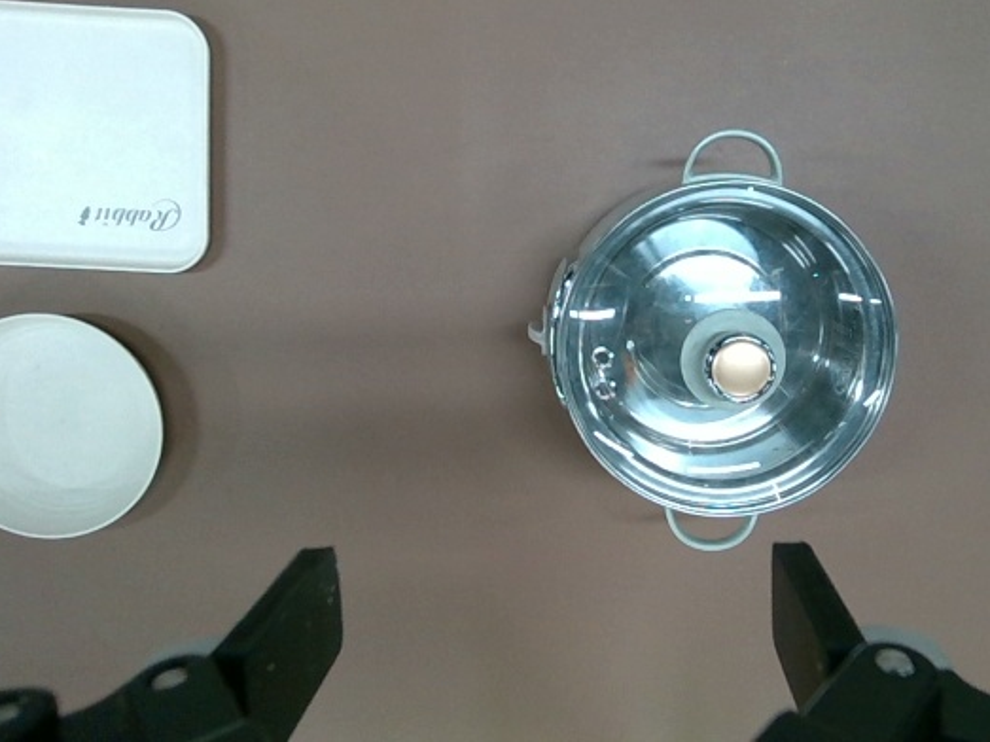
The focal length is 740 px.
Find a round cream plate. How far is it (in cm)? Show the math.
Location: (61, 423)
Edge pixels: (79, 320), (79, 536)
Size in the image = 536 - 320 = 216 px
Real size ≈ 19.2 cm
Depth = focal length · real size / size in the image = 740 · 19.2 / 216 = 65.8 cm
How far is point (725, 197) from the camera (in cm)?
51.8
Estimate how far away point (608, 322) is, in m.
0.568
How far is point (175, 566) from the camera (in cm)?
66.2
